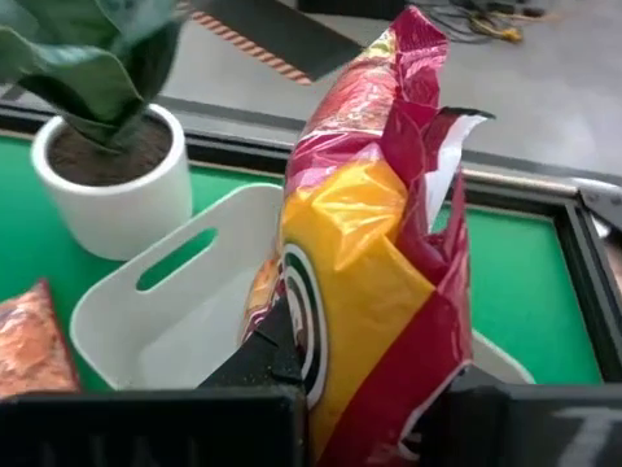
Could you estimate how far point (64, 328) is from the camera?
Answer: 278 millimetres
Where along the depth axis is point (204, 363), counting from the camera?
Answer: 265 millimetres
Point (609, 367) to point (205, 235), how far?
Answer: 299 millimetres
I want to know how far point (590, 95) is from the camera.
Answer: 2090 millimetres
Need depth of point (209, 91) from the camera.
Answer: 1790 millimetres
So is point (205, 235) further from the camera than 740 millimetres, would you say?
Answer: no
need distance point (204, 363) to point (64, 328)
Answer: 101 millimetres
